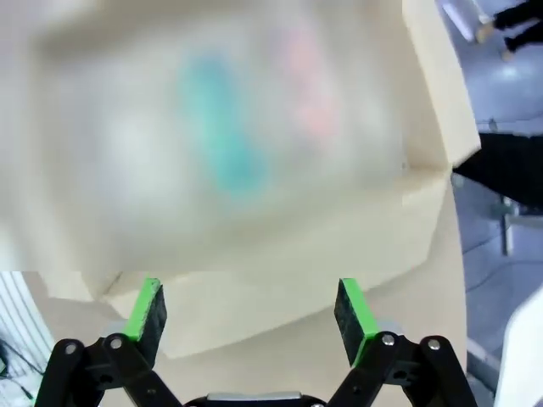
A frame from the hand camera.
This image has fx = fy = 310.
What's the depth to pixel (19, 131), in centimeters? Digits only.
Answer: 20.0
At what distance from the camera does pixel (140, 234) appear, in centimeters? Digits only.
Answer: 31.4
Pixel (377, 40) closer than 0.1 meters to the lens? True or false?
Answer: false
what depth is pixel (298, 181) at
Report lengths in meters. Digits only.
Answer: 0.337
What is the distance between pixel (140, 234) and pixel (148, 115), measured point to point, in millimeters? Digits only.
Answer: 129
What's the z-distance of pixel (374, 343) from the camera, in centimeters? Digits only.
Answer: 9.4
